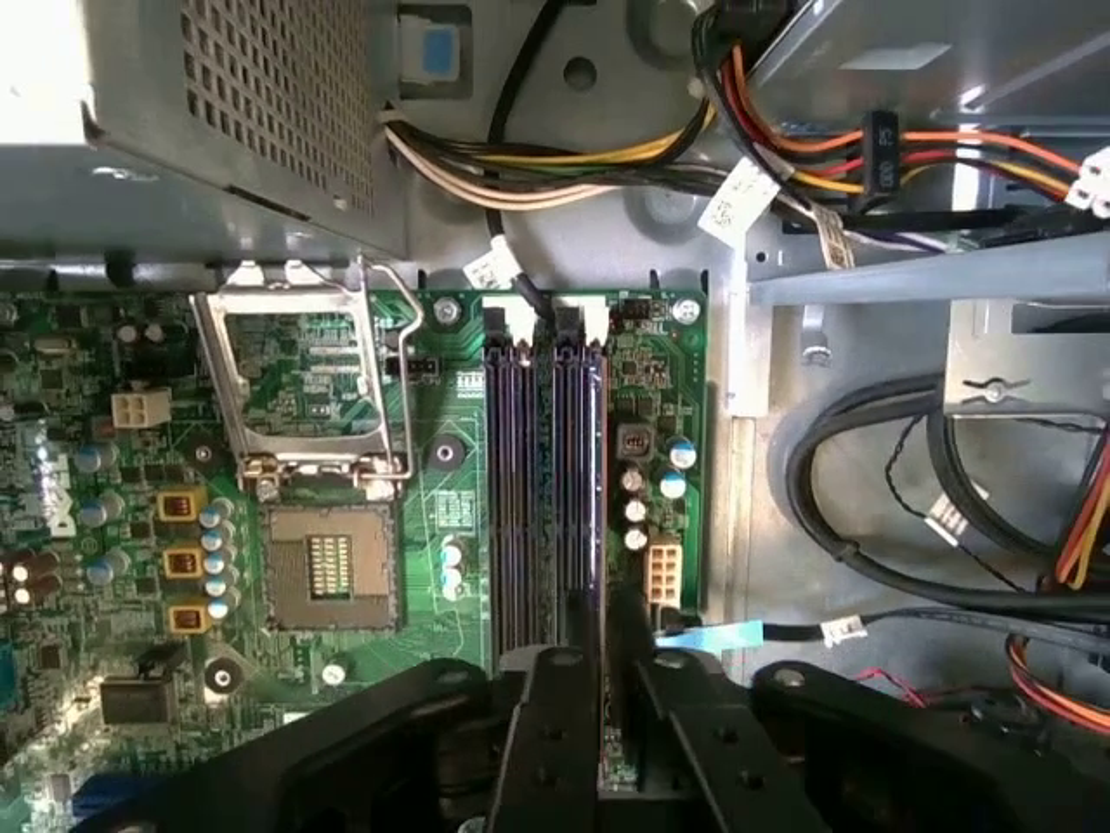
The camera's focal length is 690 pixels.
distance from camera to the CPU socket = 0.218 meters
grip width for the CPU socket = 0.040 meters
